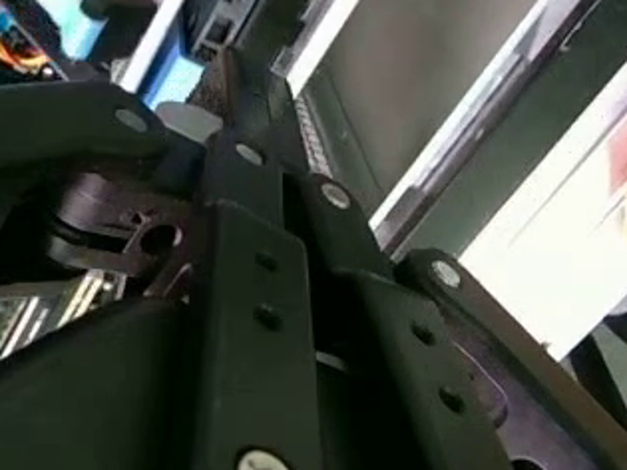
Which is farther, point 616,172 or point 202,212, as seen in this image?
point 616,172

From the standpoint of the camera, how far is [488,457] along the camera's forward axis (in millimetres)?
85

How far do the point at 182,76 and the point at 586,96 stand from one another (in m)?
0.103

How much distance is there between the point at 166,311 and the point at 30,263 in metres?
0.027

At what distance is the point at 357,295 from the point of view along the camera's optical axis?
0.104 m

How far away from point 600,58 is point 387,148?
0.094 metres

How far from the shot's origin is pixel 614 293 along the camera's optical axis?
1.722 feet

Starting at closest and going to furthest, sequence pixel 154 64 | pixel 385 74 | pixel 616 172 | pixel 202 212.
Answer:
pixel 202 212 → pixel 154 64 → pixel 385 74 → pixel 616 172

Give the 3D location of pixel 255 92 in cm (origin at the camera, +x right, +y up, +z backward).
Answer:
(-1.1, 2.7, -15.0)

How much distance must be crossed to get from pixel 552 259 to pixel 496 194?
11.37 inches

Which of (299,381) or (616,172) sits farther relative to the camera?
(616,172)

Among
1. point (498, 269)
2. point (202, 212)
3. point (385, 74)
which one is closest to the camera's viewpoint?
point (202, 212)

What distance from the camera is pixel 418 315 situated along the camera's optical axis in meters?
0.103

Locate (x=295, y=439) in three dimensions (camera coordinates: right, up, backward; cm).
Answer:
(-0.2, -1.8, -7.2)

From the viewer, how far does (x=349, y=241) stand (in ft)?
0.396

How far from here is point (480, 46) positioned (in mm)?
250

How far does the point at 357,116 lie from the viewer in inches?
12.36

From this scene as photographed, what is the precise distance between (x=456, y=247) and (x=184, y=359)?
16.1 centimetres

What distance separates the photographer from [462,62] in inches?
10.13

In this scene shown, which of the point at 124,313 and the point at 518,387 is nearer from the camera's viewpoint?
the point at 124,313

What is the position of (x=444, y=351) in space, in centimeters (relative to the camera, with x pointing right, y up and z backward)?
(1.5, -1.3, -9.8)

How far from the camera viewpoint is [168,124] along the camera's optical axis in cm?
12.9
